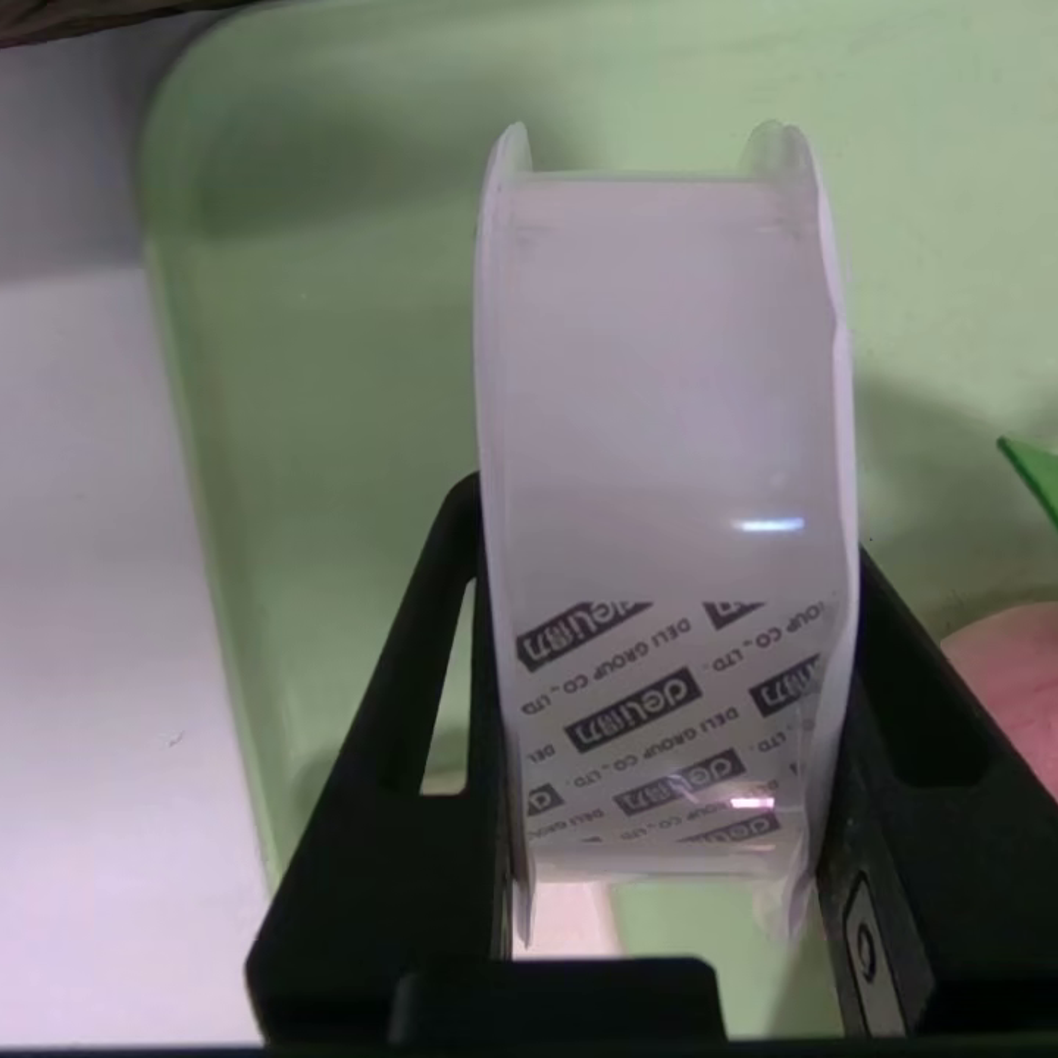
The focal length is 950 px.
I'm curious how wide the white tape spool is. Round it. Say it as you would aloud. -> five centimetres
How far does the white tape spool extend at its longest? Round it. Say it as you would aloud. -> eleven centimetres
